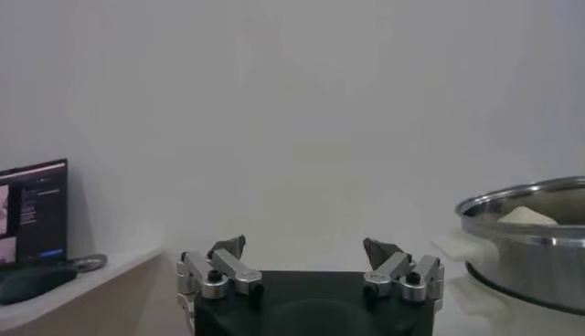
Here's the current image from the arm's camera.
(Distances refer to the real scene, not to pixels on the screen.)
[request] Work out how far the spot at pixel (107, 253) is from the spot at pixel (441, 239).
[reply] About 29 inches
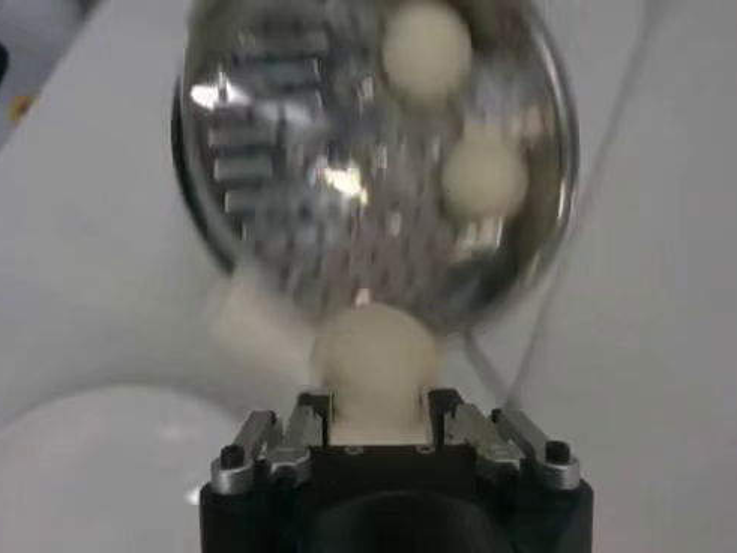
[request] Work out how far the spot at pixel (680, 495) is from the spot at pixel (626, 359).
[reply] About 6 inches
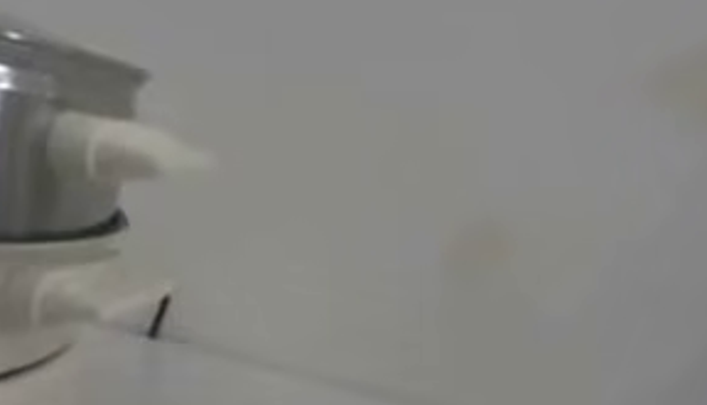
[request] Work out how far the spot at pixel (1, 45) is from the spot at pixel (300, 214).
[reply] About 17 inches
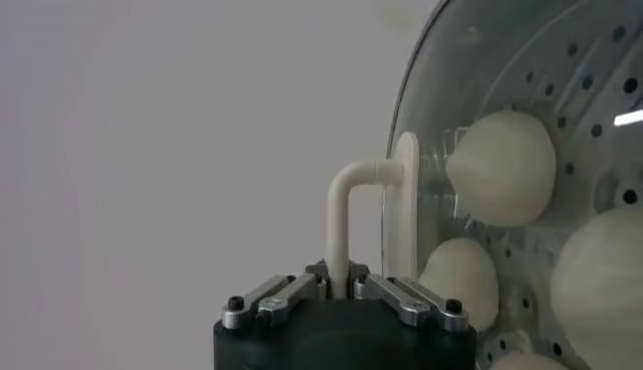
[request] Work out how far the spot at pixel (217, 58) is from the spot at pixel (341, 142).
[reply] About 9 inches
